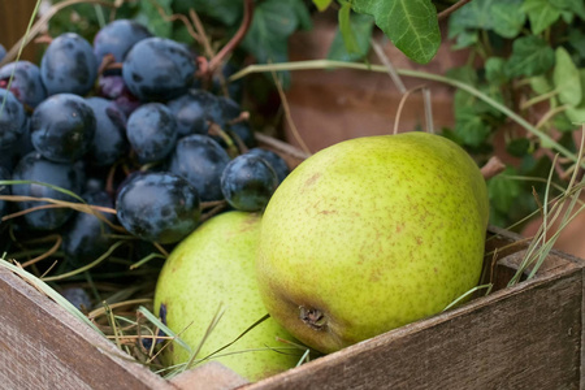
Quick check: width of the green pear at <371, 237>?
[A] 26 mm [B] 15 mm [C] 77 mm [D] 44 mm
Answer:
[C] 77 mm
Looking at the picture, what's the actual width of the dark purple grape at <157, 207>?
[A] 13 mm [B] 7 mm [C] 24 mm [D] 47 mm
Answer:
[C] 24 mm
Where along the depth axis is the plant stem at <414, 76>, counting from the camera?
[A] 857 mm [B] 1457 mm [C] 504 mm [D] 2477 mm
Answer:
[C] 504 mm
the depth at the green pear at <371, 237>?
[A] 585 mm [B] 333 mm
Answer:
[B] 333 mm
